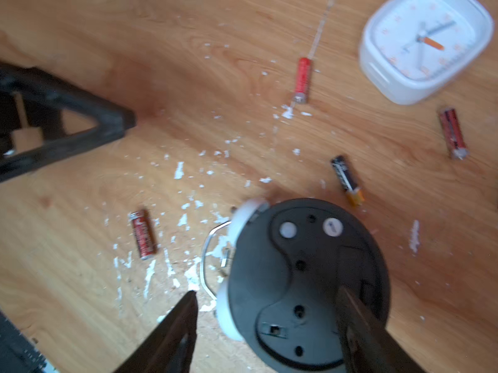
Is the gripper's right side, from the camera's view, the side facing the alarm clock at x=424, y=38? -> yes
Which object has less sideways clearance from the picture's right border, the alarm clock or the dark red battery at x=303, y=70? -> the alarm clock
